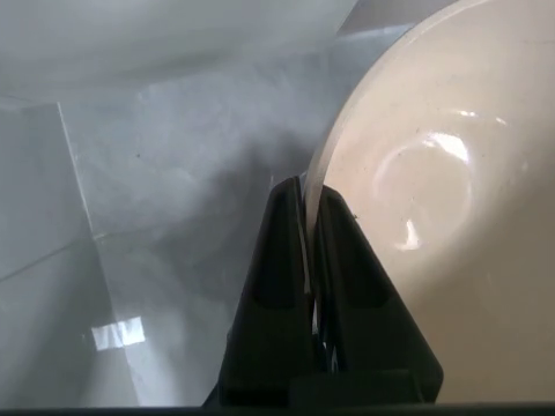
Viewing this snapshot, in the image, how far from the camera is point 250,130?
2.203ft

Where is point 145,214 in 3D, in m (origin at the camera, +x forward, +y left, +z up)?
(0.691, 0.245, -0.012)

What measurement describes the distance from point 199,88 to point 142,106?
0.344 feet

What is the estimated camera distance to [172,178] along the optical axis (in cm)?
68.2

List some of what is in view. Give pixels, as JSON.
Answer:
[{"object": "bowl", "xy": [487, 198]}]

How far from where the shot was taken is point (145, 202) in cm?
68.8

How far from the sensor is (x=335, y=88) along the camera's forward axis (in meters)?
0.666

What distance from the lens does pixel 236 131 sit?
67.1cm

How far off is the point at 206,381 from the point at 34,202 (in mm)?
459

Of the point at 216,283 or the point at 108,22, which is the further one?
the point at 216,283

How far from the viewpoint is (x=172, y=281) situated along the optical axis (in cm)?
71.2

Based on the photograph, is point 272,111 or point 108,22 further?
point 272,111

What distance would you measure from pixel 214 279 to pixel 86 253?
0.760 feet

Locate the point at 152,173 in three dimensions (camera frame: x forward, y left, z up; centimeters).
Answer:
(68.0, 22.8, 6.2)

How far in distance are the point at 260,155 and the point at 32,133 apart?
1.179 ft

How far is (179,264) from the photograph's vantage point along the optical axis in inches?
27.85

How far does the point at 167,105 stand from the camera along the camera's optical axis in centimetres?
66.0
